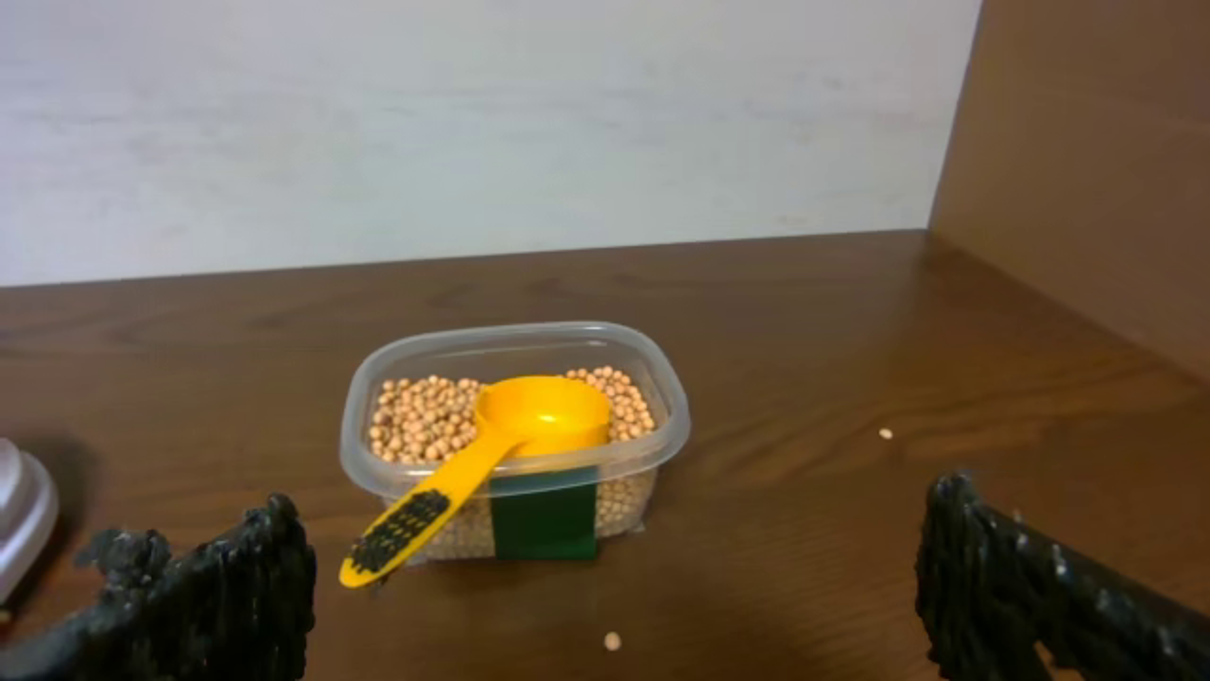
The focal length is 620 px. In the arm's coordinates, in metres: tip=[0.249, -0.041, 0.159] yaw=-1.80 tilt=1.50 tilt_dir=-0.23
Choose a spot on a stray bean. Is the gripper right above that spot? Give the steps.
Stray bean: at (609, 640)
Spot straight below the gripper: below the picture
Gap right in the picture ≈ 0.007 m
Gap up in the picture ≈ 0.103 m
Picture right, in the arm's axes = (cos(yaw), sin(yaw)) = (cos(-1.80), sin(-1.80)) = (-0.227, -0.974)
Picture up, in the arm's axes = (-sin(yaw), cos(yaw)) = (0.974, -0.227)
Move = gap right × picture right + gap up × picture up = 0.007 × (-0.227, -0.974) + 0.103 × (0.974, -0.227) = (0.099, -0.030) m
Target = tip + move = (0.249, -0.041) + (0.099, -0.030) = (0.348, -0.071) m
Distance to move = √(0.099² + (-0.030)²) = 0.103 m
Lined up (within 0.02 m)? 0.103 ≥ 0.02, so no
